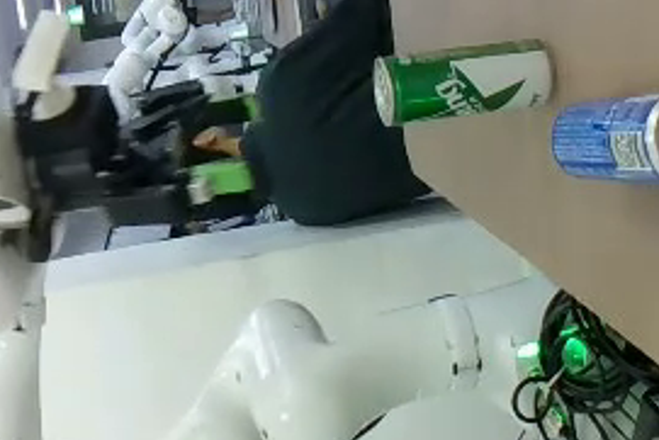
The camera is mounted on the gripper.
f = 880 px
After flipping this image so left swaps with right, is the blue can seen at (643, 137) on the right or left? left
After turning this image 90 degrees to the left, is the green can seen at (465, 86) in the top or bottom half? top
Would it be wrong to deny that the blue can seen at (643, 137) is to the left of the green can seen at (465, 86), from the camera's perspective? no
